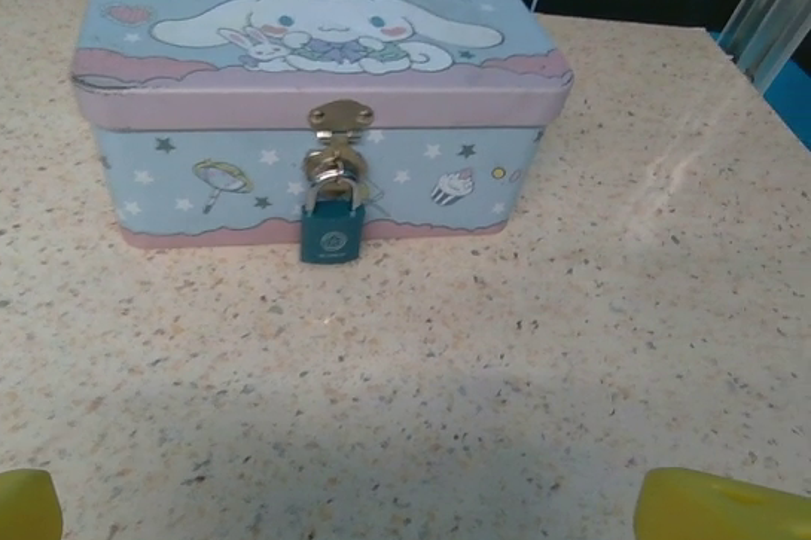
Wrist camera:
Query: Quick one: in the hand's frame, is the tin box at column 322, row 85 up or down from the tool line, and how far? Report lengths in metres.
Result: Shift 0.046 metres up.
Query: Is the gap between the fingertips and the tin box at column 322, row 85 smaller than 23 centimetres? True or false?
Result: True.
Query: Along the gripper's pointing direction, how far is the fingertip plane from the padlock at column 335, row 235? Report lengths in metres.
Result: Looks like 0.143 metres.
